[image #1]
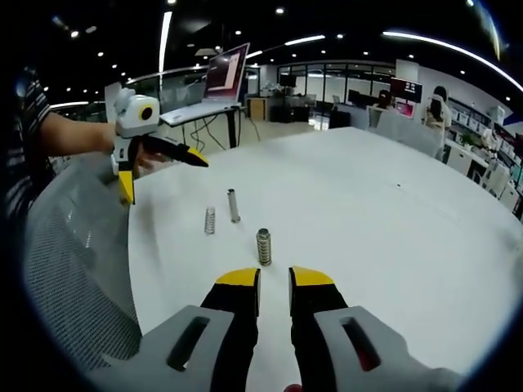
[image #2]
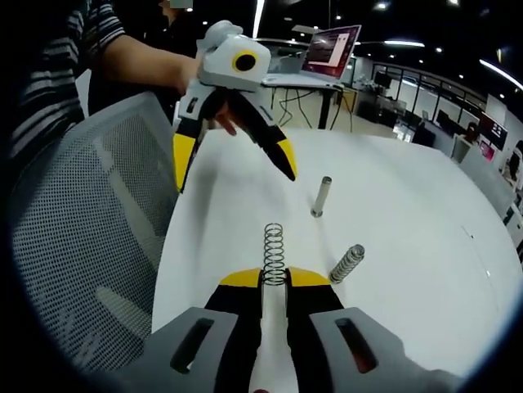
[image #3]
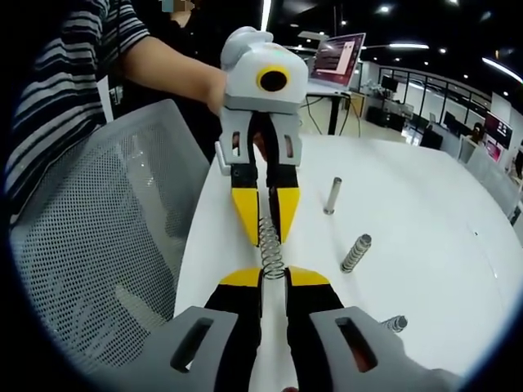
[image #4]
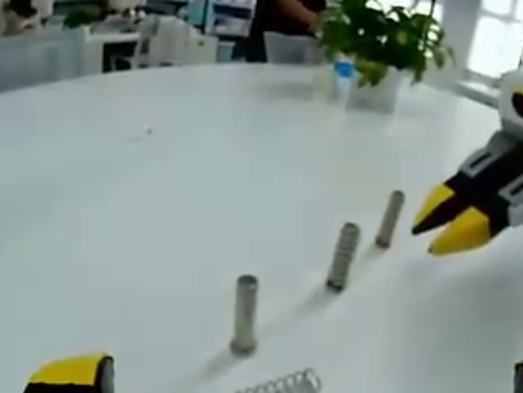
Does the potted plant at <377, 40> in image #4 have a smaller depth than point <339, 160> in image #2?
No
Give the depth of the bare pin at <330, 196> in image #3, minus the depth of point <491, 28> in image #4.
-3.415 m
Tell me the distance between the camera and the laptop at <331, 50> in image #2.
0.442 m
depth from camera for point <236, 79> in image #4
1.023 m
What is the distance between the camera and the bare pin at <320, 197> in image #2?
0.211 m
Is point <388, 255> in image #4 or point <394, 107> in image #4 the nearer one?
Point <388, 255> in image #4
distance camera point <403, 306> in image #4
0.249 m
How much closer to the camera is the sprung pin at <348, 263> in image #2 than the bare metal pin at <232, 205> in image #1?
0.129 m
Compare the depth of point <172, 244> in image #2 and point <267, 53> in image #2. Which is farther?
Point <172, 244> in image #2
